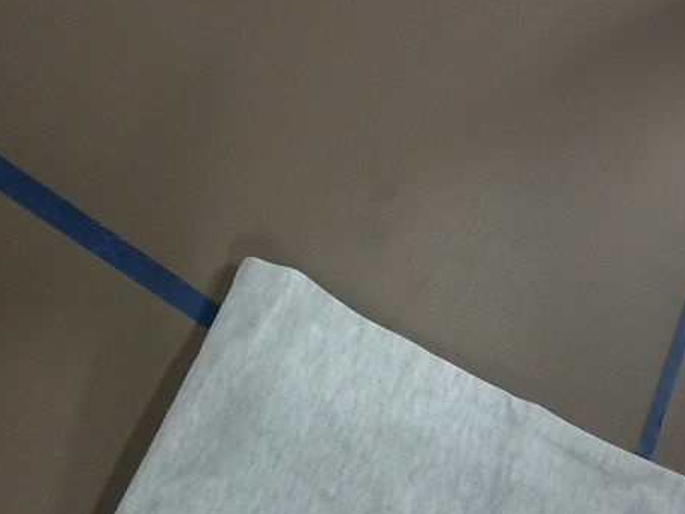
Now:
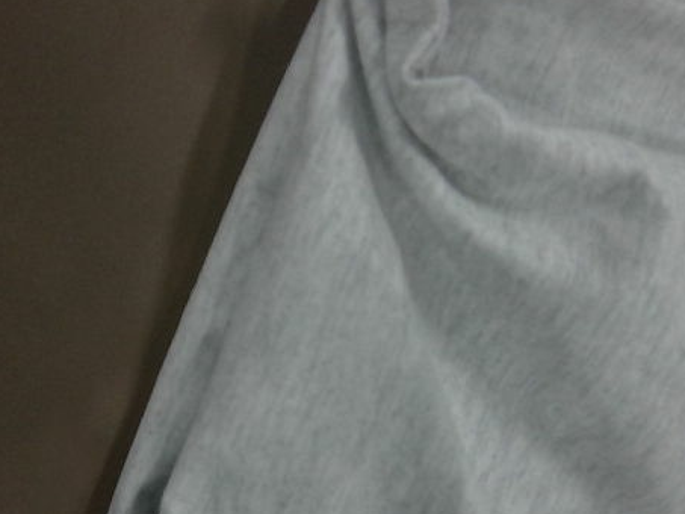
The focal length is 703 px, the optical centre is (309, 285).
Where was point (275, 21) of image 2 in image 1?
[120, 452]
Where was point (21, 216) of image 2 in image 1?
out of view
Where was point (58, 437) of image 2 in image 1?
out of view
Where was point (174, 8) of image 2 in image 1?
[43, 451]
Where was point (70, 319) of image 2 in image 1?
out of view
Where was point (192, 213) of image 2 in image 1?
out of view
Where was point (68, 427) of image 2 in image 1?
out of view
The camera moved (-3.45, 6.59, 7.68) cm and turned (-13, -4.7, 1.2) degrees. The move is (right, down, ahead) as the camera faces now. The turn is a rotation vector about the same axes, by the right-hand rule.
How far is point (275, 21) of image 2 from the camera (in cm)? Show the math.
In image 1: (120, 452)
Lens distortion: small
With the camera's turn undone = (120, 452) rotated by (13, 4.7, -1.2) degrees = (187, 291)
Shift in y = 291 - 21 = 270 px
Pixels from centre = 291 - 285 = 6 px
Depth = (focal length × move down - pixels from centre × move ahead) / shift = (703 × 6.59 - 6 × 7.68) / 270 = (4632.77 - 46.08) / 270 = 4586.69 / 270 = 17.0 cm
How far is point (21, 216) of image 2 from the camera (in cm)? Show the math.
In image 1: out of view, so can't triangulate
Depth by eye ≈ 15.4 cm
